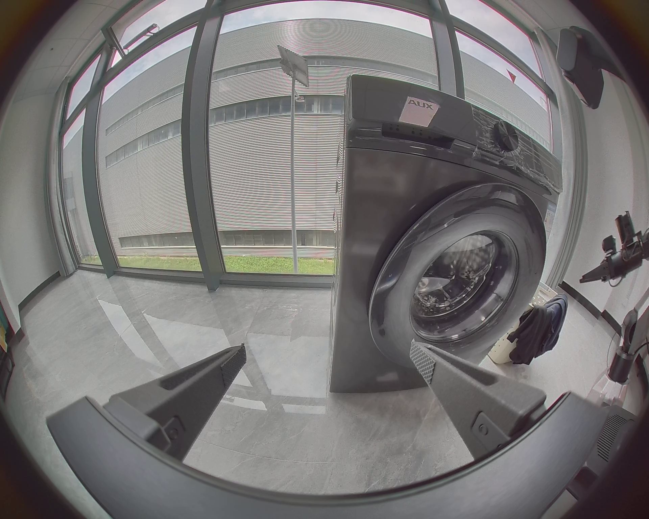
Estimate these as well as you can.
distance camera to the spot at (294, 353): 696 mm.
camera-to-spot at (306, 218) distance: 1046 mm.
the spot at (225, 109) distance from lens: 752 mm.
